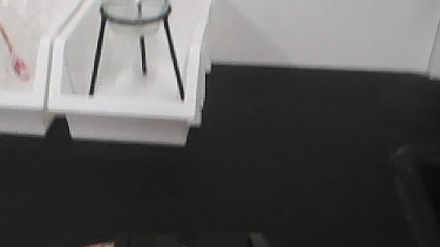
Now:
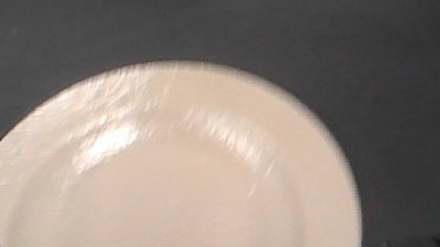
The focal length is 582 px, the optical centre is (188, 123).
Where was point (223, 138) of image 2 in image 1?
out of view
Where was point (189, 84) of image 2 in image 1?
out of view
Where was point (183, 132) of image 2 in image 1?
out of view
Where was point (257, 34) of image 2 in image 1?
[233, 225]
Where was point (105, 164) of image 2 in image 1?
out of view
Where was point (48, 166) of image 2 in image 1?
out of view
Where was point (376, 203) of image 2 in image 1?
out of view
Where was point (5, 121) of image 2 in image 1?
out of view
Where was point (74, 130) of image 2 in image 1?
out of view
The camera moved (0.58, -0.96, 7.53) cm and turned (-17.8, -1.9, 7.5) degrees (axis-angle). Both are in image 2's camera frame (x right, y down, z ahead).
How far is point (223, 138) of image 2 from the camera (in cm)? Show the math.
In image 1: out of view, so can't triangulate
Estimated depth ≈ 36.7 cm
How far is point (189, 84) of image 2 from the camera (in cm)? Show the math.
In image 1: out of view, so can't triangulate
Estimated depth ≈ 38.2 cm
